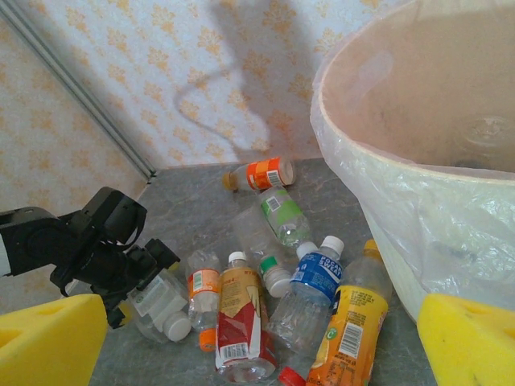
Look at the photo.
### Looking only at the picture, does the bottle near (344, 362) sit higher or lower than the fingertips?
lower

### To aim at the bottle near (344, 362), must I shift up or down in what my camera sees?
down

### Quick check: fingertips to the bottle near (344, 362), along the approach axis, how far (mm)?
145 mm

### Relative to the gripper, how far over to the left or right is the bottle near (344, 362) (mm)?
86 mm to the right

